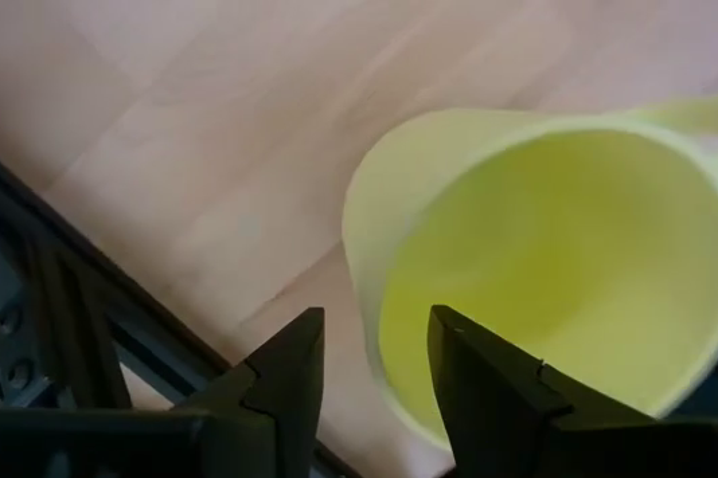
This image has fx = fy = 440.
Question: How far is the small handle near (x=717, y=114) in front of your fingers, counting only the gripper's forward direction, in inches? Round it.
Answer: 3 in

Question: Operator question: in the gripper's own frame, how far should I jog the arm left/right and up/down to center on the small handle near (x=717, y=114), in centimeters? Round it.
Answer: 15 cm to the right and 5 cm up

